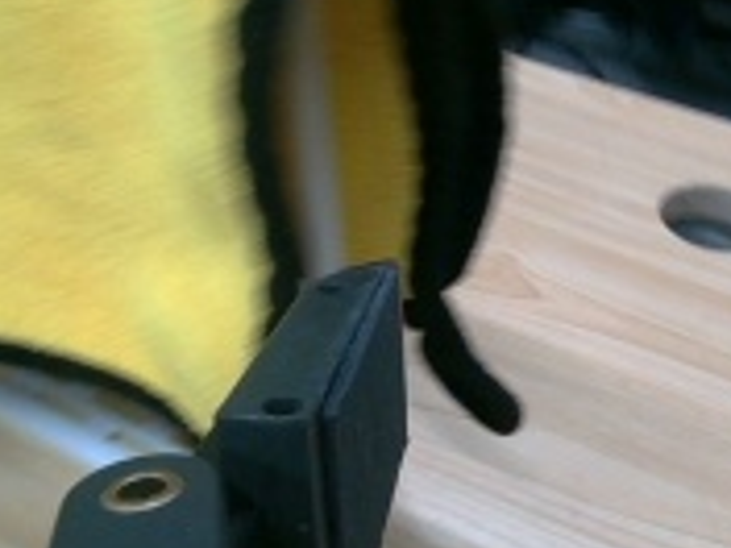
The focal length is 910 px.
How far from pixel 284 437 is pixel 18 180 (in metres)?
0.171

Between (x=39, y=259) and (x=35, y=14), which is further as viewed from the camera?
(x=39, y=259)

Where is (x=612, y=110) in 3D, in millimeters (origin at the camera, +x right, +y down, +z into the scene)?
(126, -84, 450)

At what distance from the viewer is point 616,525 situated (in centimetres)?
26.1

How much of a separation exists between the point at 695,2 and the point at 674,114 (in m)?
1.183

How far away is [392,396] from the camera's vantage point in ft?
0.311

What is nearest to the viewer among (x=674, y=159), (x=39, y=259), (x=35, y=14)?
(x=35, y=14)

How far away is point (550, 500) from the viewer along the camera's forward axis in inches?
10.62

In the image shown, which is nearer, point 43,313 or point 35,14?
point 35,14

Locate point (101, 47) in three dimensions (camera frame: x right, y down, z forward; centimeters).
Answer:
(-5.2, -4.6, 20.0)

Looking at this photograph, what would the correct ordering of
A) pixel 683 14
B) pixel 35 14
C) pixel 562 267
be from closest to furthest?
pixel 35 14 < pixel 562 267 < pixel 683 14

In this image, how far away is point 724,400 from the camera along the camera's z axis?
0.296 meters

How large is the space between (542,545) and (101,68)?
0.558 ft

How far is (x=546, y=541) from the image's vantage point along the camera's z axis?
25.9 cm

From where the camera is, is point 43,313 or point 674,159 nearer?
point 43,313

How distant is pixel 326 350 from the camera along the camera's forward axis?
8.3 cm

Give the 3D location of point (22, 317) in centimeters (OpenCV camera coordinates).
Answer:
(-8.1, 1.1, 23.9)

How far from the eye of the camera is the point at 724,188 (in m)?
0.394

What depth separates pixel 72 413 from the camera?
0.966ft

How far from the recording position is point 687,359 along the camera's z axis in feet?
1.027

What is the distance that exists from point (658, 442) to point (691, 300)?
7.6 centimetres

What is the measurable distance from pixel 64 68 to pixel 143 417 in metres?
0.122

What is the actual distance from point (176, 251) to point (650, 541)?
0.517ft
